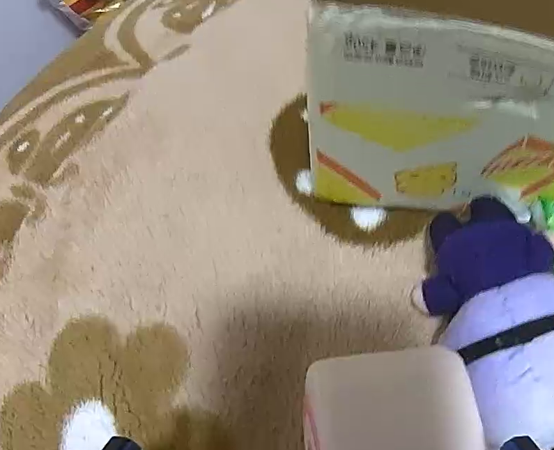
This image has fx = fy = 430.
Compute the depth of the point at column 54, row 370 in camera coordinates. (in centimeters) A rough figure will do. Spell it out.
=> Seventeen centimetres
Is the point at column 129, row 250 or is the point at column 503, row 299 the farther one from the camera?
=> The point at column 129, row 250
Depth to the point at column 447, row 379, please. (in centimeters) A rough figure will do. Spell it out.
=> Twelve centimetres
Quick one: depth of the point at column 380, row 246? (in centimeters) A rough figure will do. Spell it out.
=> Twenty centimetres
farther from camera: the point at column 17, row 321 or the point at column 356, row 97?
=> The point at column 17, row 321
